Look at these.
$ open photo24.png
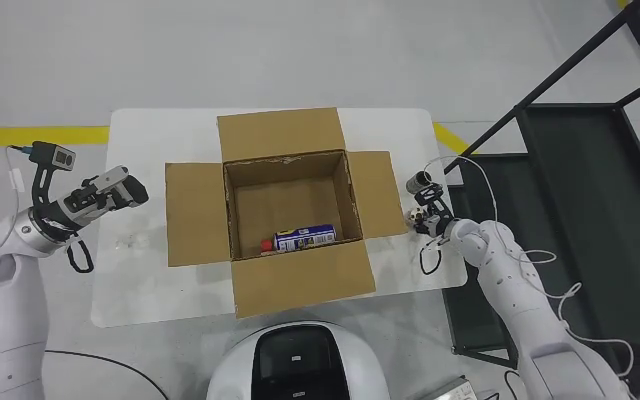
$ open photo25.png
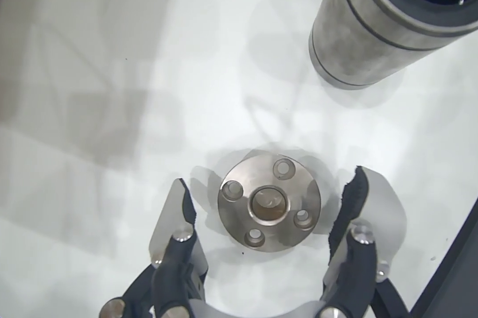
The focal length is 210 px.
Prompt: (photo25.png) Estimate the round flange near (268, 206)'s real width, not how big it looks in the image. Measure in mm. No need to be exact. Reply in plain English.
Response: The physical width of the round flange near (268, 206) comes out to 52 millimetres.

